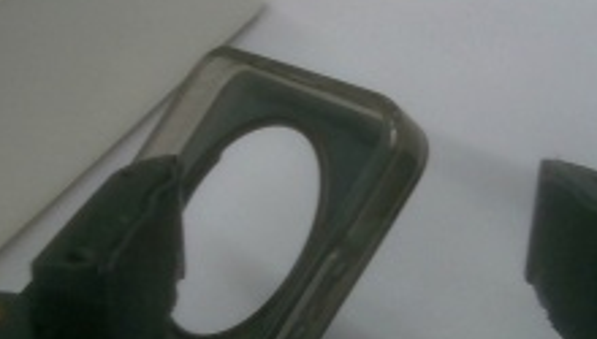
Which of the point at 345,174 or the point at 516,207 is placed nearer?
the point at 345,174

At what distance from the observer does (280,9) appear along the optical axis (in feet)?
1.081

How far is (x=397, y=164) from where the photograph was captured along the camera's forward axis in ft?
0.365

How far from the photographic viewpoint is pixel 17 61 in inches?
9.63

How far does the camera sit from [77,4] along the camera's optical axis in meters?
0.253

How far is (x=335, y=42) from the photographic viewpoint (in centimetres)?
29.4

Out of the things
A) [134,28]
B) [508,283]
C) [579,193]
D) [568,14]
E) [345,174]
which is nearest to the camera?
[579,193]

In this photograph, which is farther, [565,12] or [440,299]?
[565,12]

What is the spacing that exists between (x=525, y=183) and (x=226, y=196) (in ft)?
0.391

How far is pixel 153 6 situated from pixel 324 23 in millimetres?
87

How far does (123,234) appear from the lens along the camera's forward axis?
2.84 inches

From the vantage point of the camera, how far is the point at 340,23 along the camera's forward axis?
0.992 ft

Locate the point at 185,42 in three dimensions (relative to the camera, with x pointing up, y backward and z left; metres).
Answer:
(0.065, -0.298, 0.057)

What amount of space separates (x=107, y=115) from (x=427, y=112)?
150 millimetres

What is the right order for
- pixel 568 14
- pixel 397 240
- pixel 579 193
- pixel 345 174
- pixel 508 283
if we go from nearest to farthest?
pixel 579 193 < pixel 345 174 < pixel 508 283 < pixel 397 240 < pixel 568 14

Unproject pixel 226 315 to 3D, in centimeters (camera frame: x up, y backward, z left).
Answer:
(-5.3, -21.5, 2.6)

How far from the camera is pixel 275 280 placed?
0.216 meters

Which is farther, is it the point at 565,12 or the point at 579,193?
the point at 565,12

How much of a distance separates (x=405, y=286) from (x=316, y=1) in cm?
18.3

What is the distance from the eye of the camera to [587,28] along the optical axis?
24.3 centimetres

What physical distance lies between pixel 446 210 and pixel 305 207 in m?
0.055

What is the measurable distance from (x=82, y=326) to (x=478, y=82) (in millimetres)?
210

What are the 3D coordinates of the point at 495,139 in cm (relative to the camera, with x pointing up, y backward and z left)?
(1.1, -22.3, -7.5)
